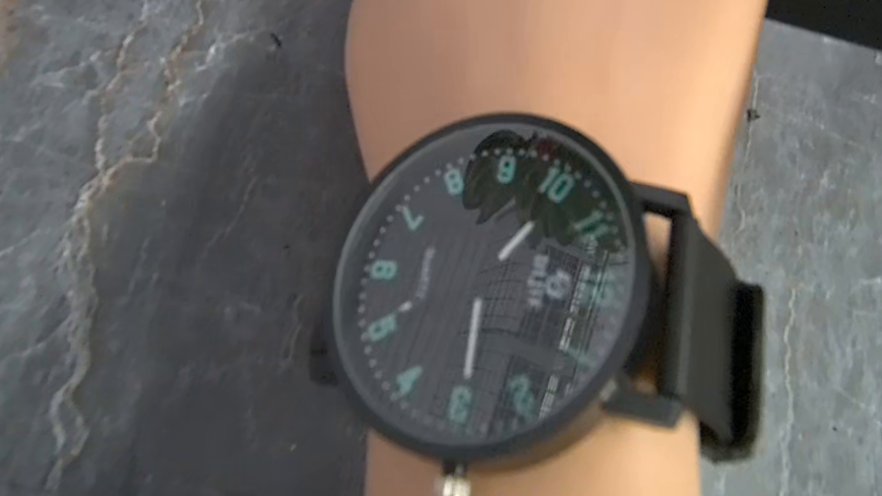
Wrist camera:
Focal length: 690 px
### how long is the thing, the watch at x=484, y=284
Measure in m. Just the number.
0.058

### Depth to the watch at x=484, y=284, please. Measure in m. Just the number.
0.090

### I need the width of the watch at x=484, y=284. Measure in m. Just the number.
0.040

